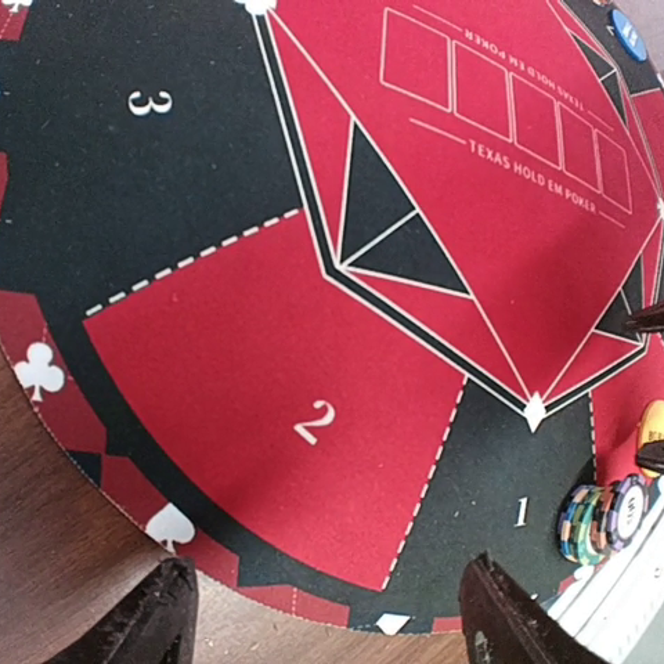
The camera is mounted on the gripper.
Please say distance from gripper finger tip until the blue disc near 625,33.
Approximately 42.4 centimeters.
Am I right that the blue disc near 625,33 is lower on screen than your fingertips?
No.
